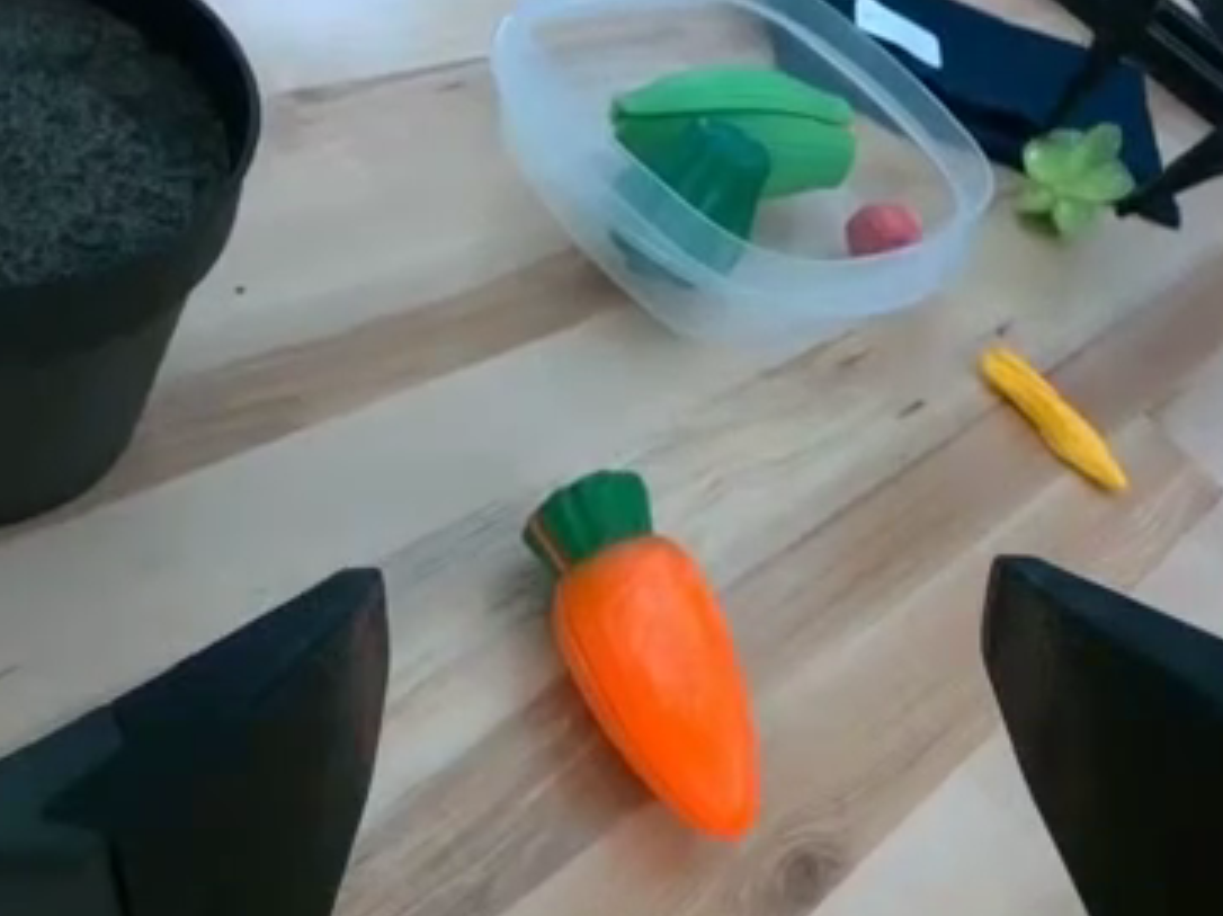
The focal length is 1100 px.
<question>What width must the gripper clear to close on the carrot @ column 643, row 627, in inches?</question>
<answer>1.5</answer>
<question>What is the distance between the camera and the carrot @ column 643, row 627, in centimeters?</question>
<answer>25.8</answer>
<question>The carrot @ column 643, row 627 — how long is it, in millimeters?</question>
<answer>92</answer>
